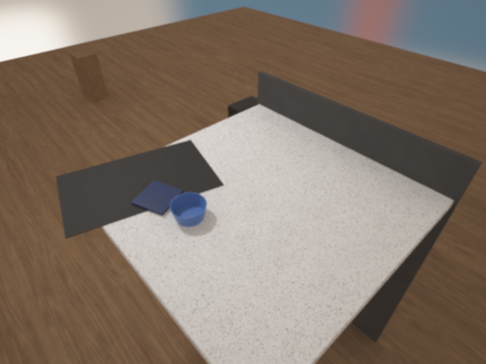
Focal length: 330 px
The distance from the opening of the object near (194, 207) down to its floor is 3.9 centimeters.
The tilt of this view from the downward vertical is 49°.
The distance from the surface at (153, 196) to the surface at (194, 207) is 12.6 centimeters.
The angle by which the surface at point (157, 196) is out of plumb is 90°.
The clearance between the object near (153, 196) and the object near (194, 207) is 2.3 centimeters.
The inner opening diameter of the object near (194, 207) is 9.6 centimeters.
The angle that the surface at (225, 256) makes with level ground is 0°.
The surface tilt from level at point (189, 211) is 0°.
